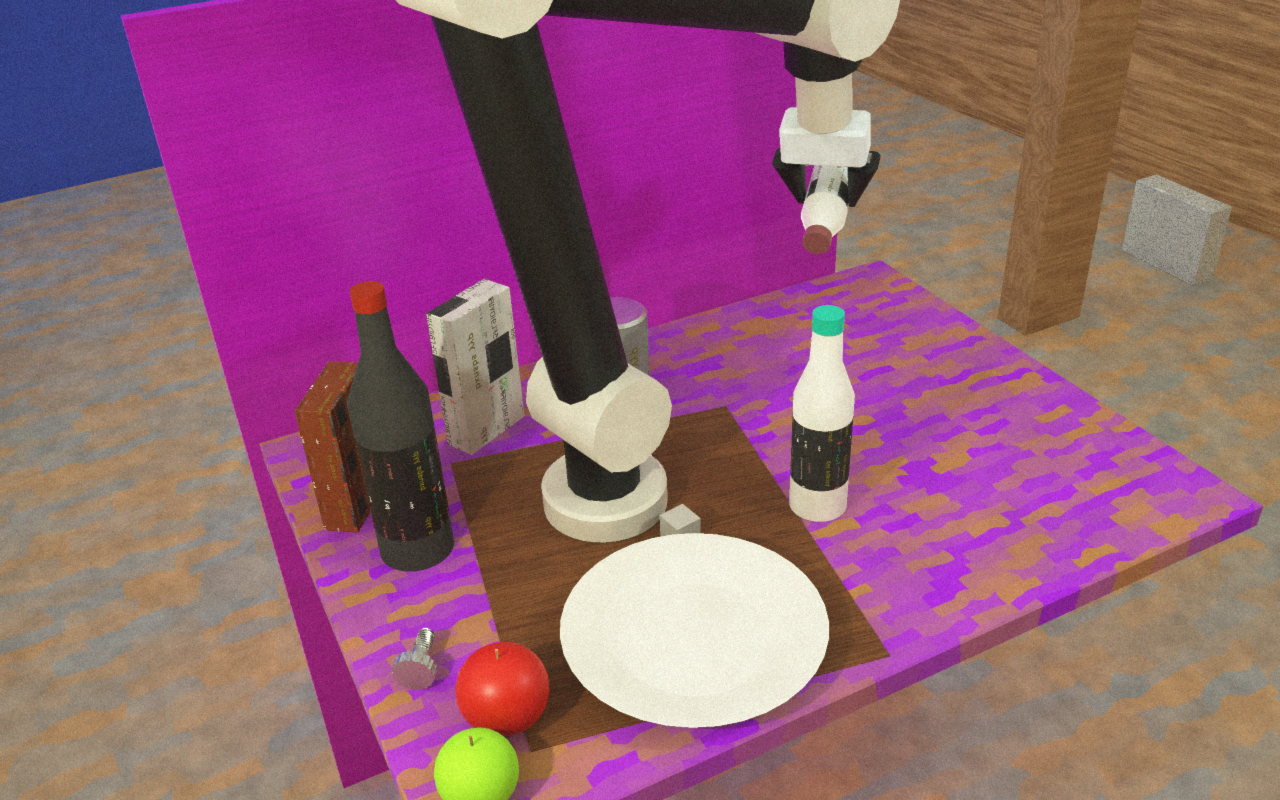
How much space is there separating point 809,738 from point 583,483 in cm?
94.1

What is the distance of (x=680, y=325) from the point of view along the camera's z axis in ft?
5.069

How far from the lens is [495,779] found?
893mm

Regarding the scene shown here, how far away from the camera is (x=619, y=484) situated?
1.179 meters

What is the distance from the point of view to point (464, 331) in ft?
4.087

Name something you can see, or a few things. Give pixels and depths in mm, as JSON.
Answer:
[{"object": "box", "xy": [476, 365], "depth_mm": 1280}, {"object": "plate", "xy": [694, 630], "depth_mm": 1073}]

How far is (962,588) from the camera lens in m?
1.111

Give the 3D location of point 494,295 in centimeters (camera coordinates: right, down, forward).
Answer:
(-15.9, -11.4, 126.9)

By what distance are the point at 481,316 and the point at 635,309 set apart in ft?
0.644

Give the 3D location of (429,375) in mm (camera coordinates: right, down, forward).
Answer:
(-284, -33, 1566)

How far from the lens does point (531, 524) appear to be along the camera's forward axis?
1.215m

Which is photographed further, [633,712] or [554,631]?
[554,631]

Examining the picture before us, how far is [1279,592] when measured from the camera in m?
2.152

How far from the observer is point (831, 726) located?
193.7cm

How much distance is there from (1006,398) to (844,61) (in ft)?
1.574

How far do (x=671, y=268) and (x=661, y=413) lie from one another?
553 mm

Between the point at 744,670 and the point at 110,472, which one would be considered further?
the point at 110,472

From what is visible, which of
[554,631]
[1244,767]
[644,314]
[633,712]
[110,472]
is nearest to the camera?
[633,712]
